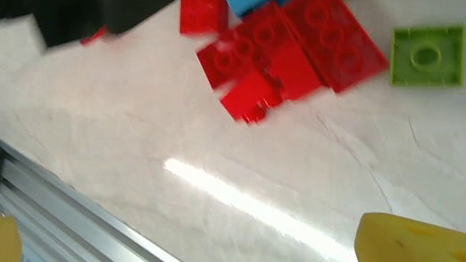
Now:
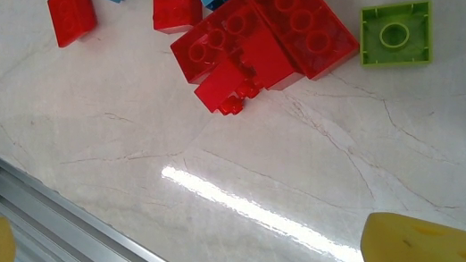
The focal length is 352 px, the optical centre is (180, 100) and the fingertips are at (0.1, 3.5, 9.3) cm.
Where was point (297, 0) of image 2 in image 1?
[328, 15]
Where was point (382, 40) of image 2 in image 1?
[413, 61]
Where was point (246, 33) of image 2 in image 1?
[274, 44]
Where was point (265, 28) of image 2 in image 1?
[294, 40]
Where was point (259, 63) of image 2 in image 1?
[286, 74]
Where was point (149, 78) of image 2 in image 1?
[171, 81]
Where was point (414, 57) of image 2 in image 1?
[444, 80]
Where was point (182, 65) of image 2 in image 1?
[207, 72]
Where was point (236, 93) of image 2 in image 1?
[260, 102]
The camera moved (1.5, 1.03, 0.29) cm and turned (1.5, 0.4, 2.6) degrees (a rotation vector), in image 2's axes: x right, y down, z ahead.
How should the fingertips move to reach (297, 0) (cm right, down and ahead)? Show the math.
Match in image 1: (328, 15)
Lens distortion: small
Without the rotation = (328, 15) rotated by (-1.5, -0.4, -2.6) degrees = (320, 18)
Parallax in x = 320 − 297 = 23 px
Pixels from centre = 320 − 180 = 140 px
Depth = (focal length × move right − pixels from centre × move ahead) ÷ parallax = (352 × 1.5 − 140 × 0.29) ÷ 23 = (528 − 40.6) ÷ 23 = 487.4 ÷ 23 = 21.2 cm
Right of the camera = (x − centre x) × depth ÷ focal length = (297 − 180) × 21.2 ÷ 352 = 7.0 cm
Down from the camera = (y − centre y) × depth ÷ focal length = (0 − 100) × 21.2 ÷ 352 = -6.0 cm
Offset = (right, down, depth) − fingertips = (7.0, -6.0, 21.2) − (0.1, 3.5, 9.3) = (6.9, -9.5, 11.9) cm
Between the fingers? no
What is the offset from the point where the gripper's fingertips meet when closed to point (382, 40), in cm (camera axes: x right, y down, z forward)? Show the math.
Match in image 1: (413, 61)
Lens distortion: small
Without the rotation = (413, 61) rotated by (-1.5, -0.4, -2.6) degrees = (407, 60)
Parallax in x = 407 − 382 = 25 px
Pixels from centre = 407 − 180 = 227 px
Depth = (focal length × move right − pixels from centre × move ahead) ÷ parallax = (352 × 1.5 − 227 × 0.29) ÷ 25 = (528 − 65.83) ÷ 25 = 462.17 ÷ 25 = 18.5 cm
Right of the camera = (x − centre x) × depth ÷ focal length = (382 − 180) × 18.5 ÷ 352 = 10.6 cm
Down from the camera = (y − centre y) × depth ÷ focal length = (40 − 100) × 18.5 ÷ 352 = -3.2 cm
Offset = (right, down, depth) − fingertips = (10.6, -3.2, 18.5) − (0.1, 3.5, 9.3) = (10.5, -6.7, 9.2) cm
Between the fingers? no
